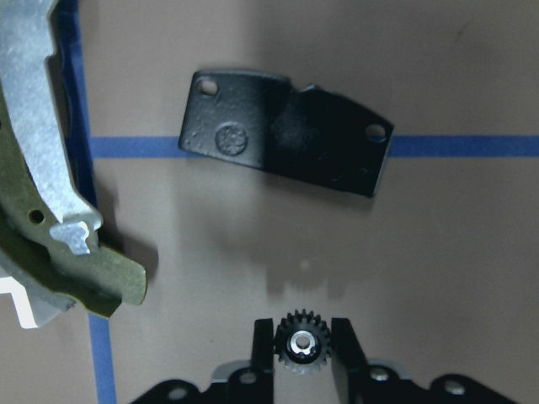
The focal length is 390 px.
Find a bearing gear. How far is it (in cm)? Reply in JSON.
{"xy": [301, 336], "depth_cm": 14.7}
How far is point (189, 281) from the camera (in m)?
0.192
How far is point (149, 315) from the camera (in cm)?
19.5
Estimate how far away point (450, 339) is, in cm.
19.7
